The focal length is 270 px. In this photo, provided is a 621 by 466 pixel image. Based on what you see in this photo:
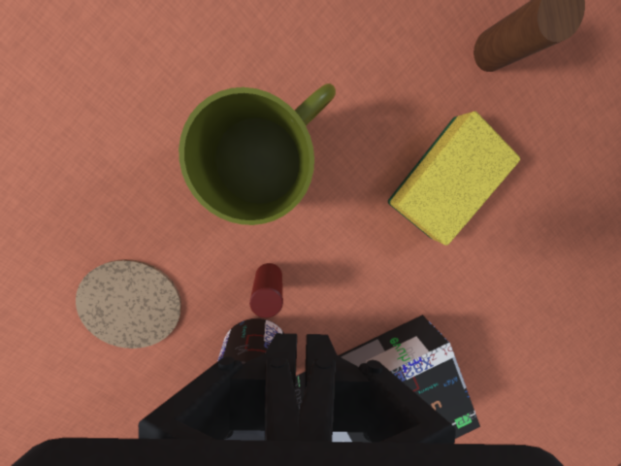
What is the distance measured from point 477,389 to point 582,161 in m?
0.287

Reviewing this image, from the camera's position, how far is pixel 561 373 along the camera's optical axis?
0.345m

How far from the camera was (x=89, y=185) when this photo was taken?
22.7 centimetres

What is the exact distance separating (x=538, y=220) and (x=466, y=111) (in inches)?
5.77

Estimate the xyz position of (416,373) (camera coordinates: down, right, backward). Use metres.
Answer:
(0.134, 0.101, -0.253)

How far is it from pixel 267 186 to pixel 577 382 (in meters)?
0.474

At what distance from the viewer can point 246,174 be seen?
0.774 feet

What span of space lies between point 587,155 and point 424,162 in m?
0.186

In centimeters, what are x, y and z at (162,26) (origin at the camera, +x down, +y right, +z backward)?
(-16.0, -11.5, -20.6)

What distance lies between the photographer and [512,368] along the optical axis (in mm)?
333

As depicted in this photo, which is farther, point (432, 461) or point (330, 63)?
point (330, 63)

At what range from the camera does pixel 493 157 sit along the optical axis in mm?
233

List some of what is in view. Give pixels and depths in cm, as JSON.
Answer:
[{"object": "coaster", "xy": [128, 304], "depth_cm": 25.2}, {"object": "cylinder", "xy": [267, 291], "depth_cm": 20.8}, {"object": "mug", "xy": [249, 152], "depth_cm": 23.2}, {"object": "sponge", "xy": [454, 178], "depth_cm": 23.3}]

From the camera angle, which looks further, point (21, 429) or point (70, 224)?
point (21, 429)

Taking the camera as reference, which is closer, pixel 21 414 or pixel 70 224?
pixel 70 224

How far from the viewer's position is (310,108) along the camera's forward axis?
0.536ft

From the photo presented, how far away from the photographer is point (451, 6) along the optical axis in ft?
0.741

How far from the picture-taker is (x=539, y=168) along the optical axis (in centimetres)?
27.1
